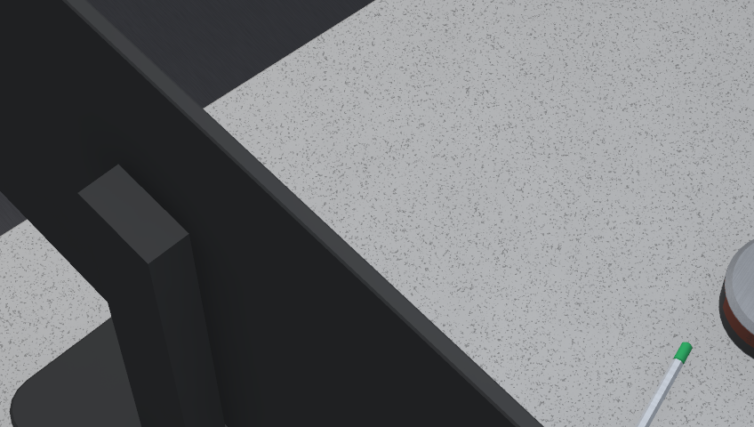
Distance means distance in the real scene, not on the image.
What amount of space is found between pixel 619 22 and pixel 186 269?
0.51m

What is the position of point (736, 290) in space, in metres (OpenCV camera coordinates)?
(0.224, 0.048, 1.135)

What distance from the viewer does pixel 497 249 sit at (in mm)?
1195

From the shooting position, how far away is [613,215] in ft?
3.96

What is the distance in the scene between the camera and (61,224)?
1.07 m

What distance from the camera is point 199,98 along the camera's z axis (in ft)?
7.21

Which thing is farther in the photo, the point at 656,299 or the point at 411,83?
the point at 411,83

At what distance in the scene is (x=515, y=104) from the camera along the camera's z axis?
4.130 ft

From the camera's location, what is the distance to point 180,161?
821mm

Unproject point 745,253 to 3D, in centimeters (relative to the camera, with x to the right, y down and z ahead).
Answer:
(23.2, 2.5, 114.9)

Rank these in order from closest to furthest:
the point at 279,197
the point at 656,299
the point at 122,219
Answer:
the point at 279,197 → the point at 122,219 → the point at 656,299

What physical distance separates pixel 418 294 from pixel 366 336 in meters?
0.41

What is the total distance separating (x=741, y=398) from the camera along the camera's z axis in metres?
1.13

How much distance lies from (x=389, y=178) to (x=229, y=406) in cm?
26.4

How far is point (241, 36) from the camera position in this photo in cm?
224.8

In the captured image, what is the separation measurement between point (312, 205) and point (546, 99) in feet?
0.60

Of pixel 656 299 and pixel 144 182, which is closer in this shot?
pixel 144 182

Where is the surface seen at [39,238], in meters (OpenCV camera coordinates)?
(-0.223, 0.017, 1.204)

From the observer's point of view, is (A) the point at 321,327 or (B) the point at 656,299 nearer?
(A) the point at 321,327

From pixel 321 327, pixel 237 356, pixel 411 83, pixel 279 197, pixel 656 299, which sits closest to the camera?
pixel 279 197

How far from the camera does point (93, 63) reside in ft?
2.74

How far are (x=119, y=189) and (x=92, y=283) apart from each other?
219mm

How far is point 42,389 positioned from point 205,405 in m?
0.17
